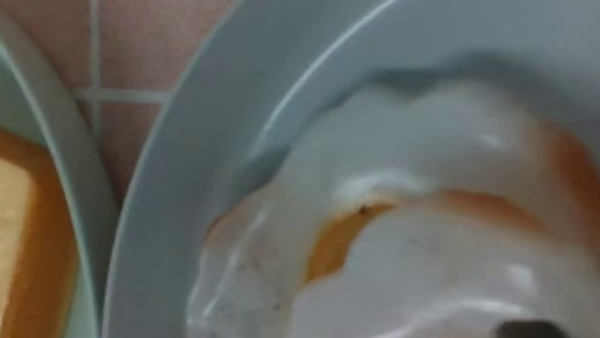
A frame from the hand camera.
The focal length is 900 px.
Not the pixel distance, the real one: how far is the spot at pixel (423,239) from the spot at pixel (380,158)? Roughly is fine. 2 centimetres.
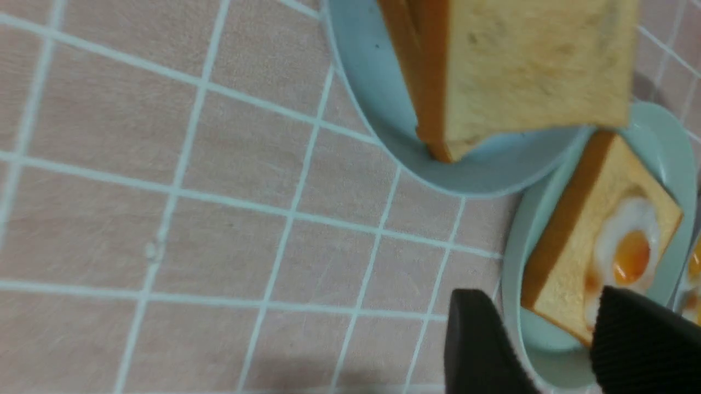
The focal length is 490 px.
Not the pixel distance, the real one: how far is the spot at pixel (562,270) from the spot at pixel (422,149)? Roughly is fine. 13 centimetres.
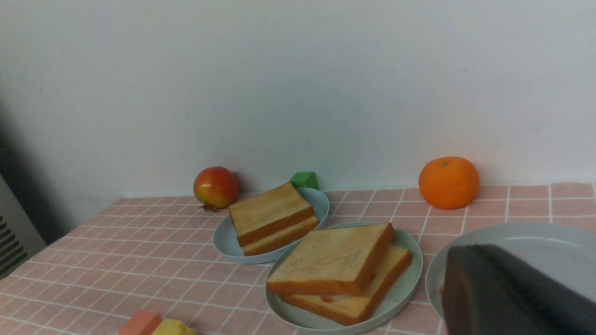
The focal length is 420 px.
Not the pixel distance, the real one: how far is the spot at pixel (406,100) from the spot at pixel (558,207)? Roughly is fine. 23 centimetres.
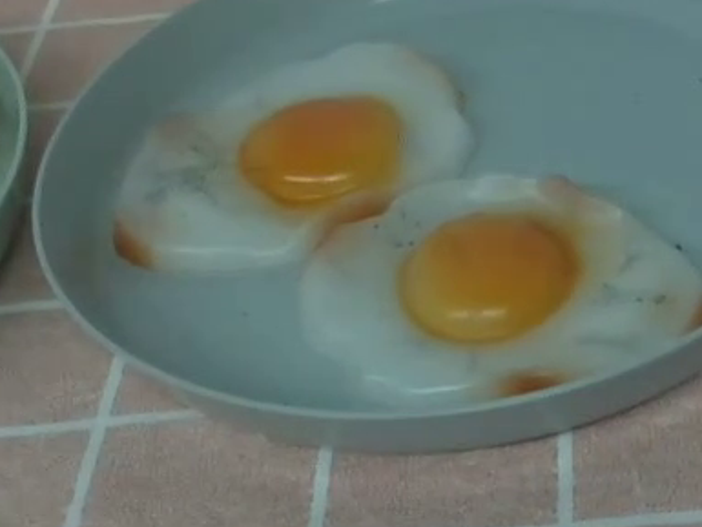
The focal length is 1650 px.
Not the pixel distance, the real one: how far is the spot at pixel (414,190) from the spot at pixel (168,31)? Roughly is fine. 8 centimetres.
